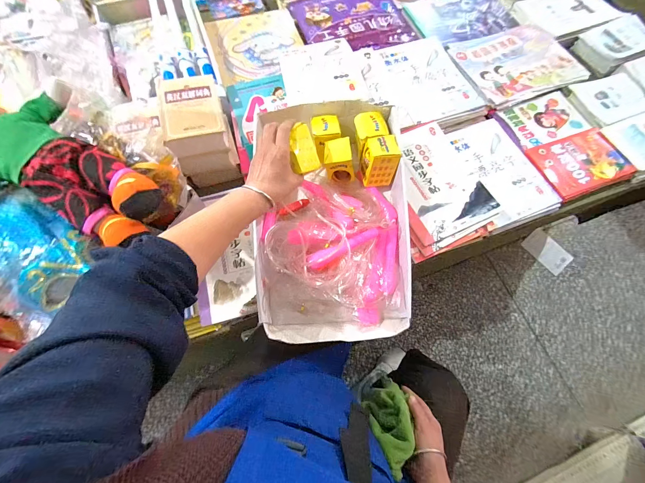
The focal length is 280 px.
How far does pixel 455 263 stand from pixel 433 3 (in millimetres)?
881

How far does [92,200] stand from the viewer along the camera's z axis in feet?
1.283

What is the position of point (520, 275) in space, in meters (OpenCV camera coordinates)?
(0.790, 0.137, 1.119)

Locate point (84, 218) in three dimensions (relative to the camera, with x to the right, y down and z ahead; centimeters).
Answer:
(-32.2, -3.1, 37.9)

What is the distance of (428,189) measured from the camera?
0.578 m

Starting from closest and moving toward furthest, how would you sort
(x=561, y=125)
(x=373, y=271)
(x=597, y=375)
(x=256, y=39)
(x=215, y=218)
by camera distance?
(x=215, y=218) → (x=373, y=271) → (x=561, y=125) → (x=256, y=39) → (x=597, y=375)

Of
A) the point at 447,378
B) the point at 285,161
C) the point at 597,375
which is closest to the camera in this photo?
the point at 285,161

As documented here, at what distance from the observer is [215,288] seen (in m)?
0.511

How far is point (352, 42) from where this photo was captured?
755mm

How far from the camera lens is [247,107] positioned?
2.210 feet

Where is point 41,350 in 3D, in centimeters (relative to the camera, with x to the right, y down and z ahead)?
(-19.7, 7.6, 19.7)

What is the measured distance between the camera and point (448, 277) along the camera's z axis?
1.109 m

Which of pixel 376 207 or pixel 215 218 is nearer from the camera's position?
pixel 215 218

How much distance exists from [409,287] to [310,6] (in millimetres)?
850

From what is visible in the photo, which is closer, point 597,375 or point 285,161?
point 285,161

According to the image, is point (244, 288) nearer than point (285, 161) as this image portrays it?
No

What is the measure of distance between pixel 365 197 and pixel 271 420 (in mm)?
387

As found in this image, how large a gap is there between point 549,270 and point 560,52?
0.768 metres

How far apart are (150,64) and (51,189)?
51.1 centimetres

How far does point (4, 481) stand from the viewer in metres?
0.121

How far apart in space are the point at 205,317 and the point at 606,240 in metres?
1.544

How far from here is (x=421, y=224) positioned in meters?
0.545

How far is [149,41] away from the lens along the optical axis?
73.5 cm
